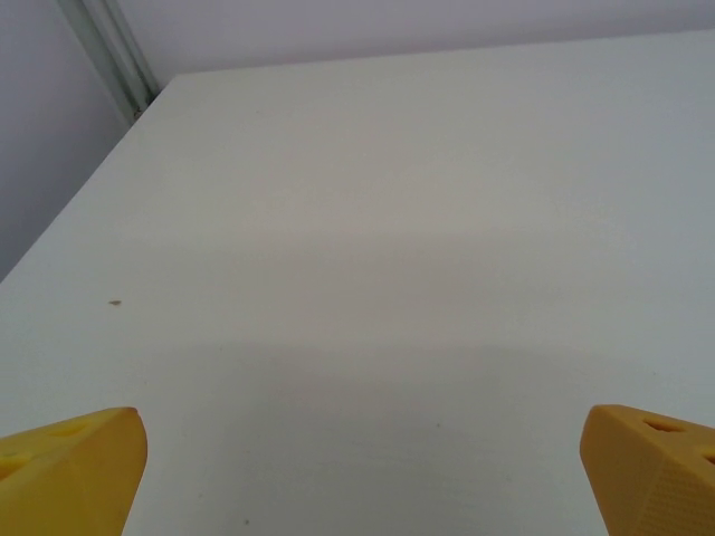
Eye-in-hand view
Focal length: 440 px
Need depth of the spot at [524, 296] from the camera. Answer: Approximately 0.211 m.
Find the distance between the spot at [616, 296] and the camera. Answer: Approximately 0.204 m.
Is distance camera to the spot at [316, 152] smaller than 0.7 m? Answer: Yes.
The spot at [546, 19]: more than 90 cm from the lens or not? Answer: No.
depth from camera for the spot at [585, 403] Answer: Approximately 0.174 m.
